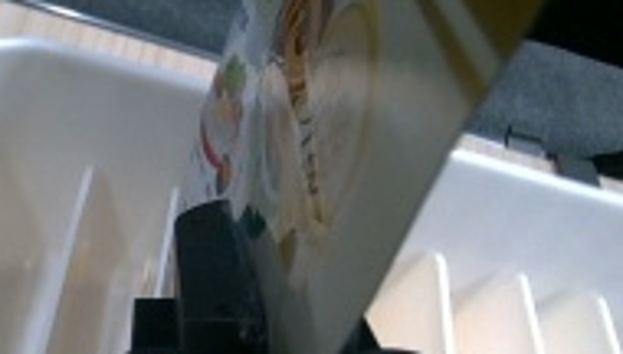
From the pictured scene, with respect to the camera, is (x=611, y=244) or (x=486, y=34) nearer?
(x=486, y=34)

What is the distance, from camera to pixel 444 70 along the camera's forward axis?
5.9 centimetres

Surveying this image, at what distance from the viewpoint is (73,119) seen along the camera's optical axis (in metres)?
0.20

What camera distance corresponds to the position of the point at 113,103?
19.9 cm

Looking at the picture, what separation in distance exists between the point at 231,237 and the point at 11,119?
0.11 m

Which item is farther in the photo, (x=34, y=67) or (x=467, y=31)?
(x=34, y=67)

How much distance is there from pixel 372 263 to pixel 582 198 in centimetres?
17.1

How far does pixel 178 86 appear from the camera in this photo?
0.652 feet

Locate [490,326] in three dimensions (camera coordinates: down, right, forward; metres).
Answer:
(0.047, 0.055, 0.236)

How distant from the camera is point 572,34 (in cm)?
146.1

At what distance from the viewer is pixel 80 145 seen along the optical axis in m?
0.21

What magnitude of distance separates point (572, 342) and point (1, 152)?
184mm

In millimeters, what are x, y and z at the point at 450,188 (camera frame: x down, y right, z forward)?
(4, 40, 224)

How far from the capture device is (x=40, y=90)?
19.1 centimetres

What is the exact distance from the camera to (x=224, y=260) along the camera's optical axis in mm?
101

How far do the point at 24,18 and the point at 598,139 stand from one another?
1.48 metres

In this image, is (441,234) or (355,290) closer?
(355,290)
